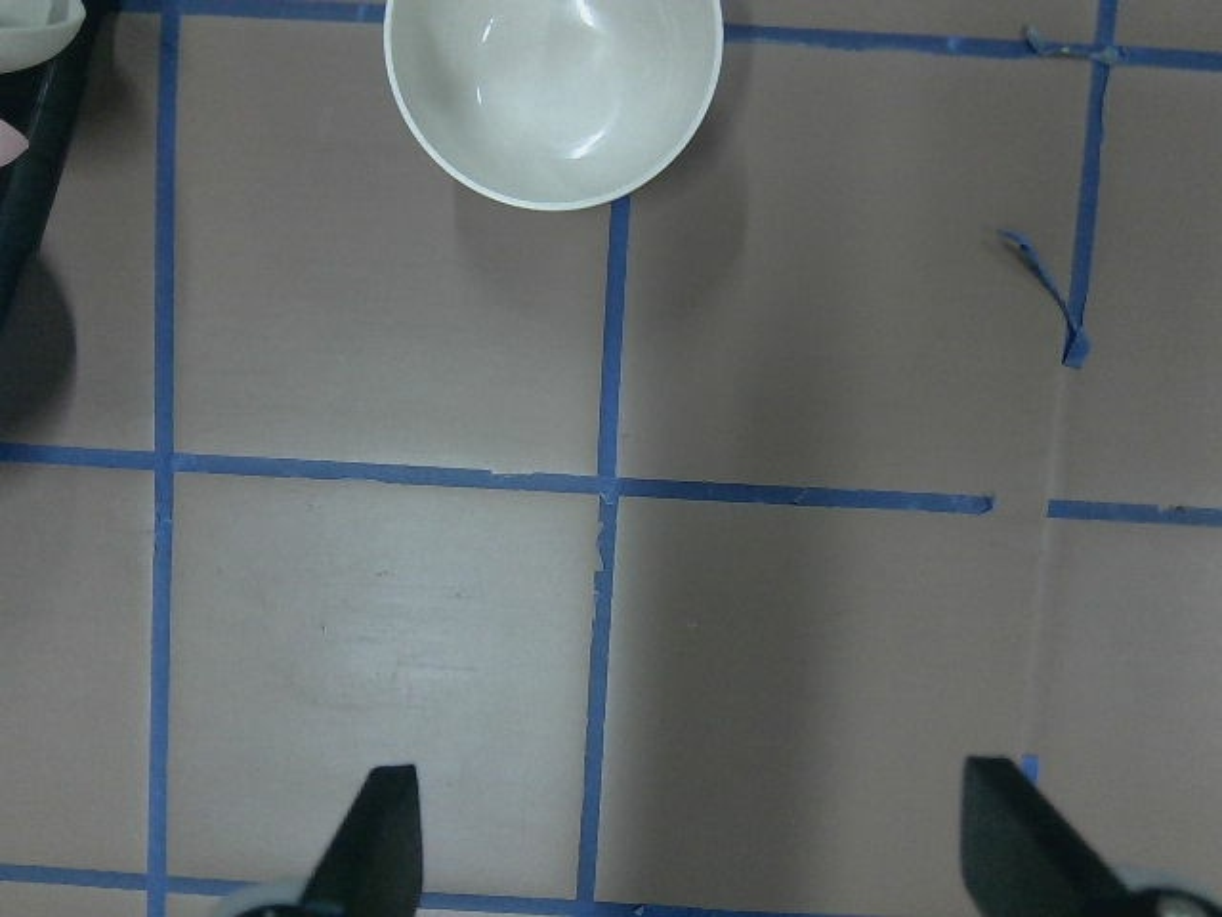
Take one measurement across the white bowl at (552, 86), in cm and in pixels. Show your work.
Actual span: about 13.9 cm
Edge pixels: (398, 106), (709, 106)
Span in pixels = 709 - 398 = 311 px
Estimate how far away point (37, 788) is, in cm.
49.7
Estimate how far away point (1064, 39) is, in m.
0.460
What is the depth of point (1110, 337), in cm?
47.1
